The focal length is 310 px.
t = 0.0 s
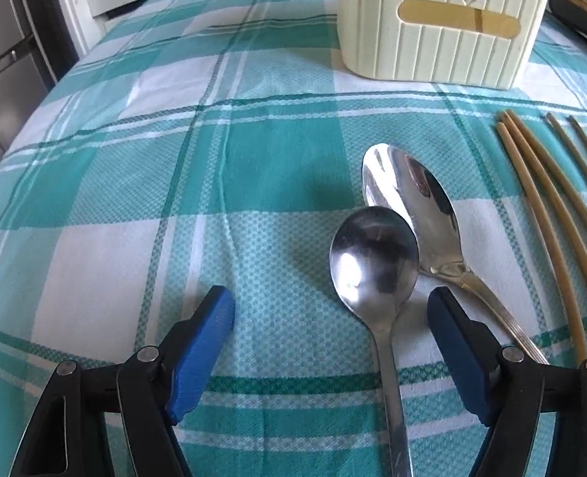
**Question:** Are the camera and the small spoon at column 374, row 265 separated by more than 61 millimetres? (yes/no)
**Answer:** Yes.

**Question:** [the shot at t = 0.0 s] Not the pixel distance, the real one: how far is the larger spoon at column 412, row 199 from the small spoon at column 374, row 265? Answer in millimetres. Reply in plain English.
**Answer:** The straight-line distance between the larger spoon at column 412, row 199 and the small spoon at column 374, row 265 is 33 millimetres.

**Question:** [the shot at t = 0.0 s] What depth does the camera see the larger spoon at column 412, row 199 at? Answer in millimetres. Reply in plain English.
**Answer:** The larger spoon at column 412, row 199 is at a depth of 116 millimetres.

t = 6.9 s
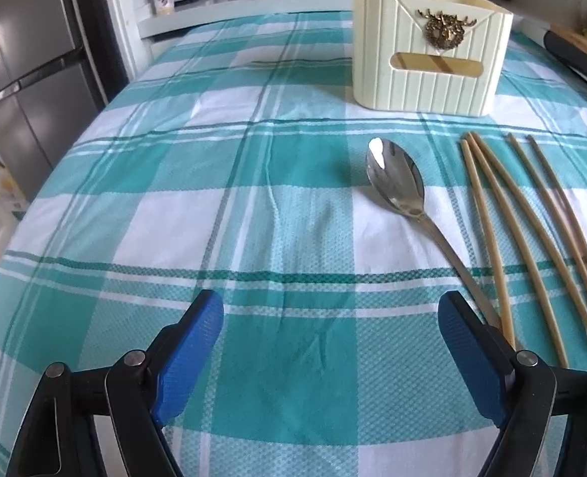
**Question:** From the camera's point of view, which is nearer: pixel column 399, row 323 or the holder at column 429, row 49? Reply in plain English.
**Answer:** Looking at pixel column 399, row 323 and the holder at column 429, row 49, the camera sits closer to pixel column 399, row 323.

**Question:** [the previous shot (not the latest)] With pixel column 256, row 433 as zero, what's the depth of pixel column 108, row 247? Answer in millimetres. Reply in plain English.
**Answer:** Pixel column 108, row 247 is more remote from the camera than pixel column 256, row 433 by 45 millimetres.

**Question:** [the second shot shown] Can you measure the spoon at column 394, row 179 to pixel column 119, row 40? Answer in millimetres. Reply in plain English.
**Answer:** A string stretched from the spoon at column 394, row 179 to pixel column 119, row 40 would measure 768 millimetres.

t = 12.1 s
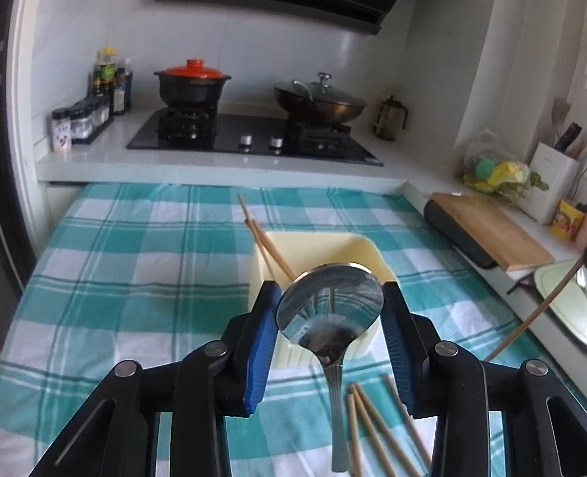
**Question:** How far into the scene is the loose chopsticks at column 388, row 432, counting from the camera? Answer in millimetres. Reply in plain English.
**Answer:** The depth at the loose chopsticks at column 388, row 432 is 283 millimetres.

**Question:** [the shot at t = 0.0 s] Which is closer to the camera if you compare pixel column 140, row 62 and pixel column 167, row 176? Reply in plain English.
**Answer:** In the depth comparison of pixel column 140, row 62 and pixel column 167, row 176, the closer one is pixel column 167, row 176.

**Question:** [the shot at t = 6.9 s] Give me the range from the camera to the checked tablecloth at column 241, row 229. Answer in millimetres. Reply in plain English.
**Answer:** The camera is separated from the checked tablecloth at column 241, row 229 by 200 millimetres.

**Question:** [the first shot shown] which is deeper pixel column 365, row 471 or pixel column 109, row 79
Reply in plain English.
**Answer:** Checking pixel column 365, row 471 against pixel column 109, row 79, the farther from the camera turns out to be pixel column 109, row 79.

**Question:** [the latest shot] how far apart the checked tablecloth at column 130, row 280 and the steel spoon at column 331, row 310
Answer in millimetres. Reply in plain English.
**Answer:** The actual distance between the checked tablecloth at column 130, row 280 and the steel spoon at column 331, row 310 is close to 397 millimetres.

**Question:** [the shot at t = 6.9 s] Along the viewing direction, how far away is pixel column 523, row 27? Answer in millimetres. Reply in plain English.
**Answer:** Pixel column 523, row 27 lies at roughly 458 millimetres from the camera.

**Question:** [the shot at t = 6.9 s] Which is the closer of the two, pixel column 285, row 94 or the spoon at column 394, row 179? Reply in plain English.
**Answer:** Between pixel column 285, row 94 and the spoon at column 394, row 179, the one that comes first in depth is the spoon at column 394, row 179.

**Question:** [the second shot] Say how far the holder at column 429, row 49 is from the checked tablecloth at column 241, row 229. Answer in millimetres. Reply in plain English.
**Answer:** The checked tablecloth at column 241, row 229 lies at a distance from the holder at column 429, row 49 of about 217 millimetres.

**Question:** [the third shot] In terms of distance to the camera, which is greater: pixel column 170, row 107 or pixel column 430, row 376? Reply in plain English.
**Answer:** Of pixel column 170, row 107 and pixel column 430, row 376, the camera is farther from pixel column 170, row 107.

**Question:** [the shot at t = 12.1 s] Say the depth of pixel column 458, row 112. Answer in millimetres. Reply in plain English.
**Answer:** Measured from the camera, pixel column 458, row 112 is 853 millimetres away.

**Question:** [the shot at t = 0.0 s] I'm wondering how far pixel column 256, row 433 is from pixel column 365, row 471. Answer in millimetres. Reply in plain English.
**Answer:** Pixel column 365, row 471 and pixel column 256, row 433 are 38 millimetres apart.

